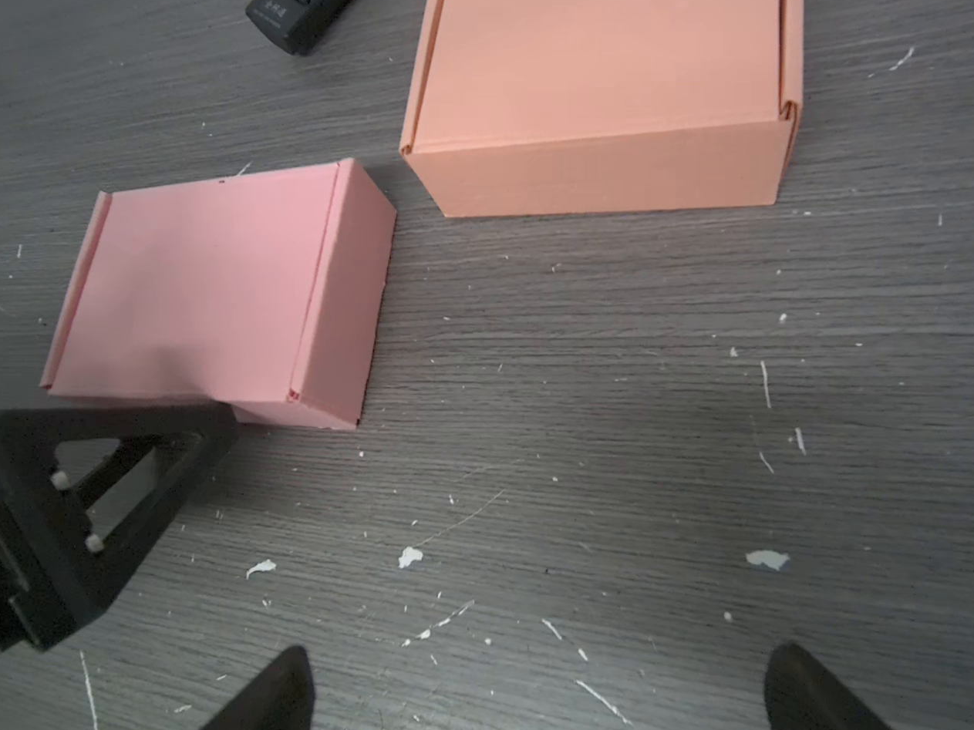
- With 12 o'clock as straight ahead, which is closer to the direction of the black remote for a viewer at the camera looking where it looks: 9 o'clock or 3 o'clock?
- 9 o'clock
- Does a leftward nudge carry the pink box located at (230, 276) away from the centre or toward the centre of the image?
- away from the centre
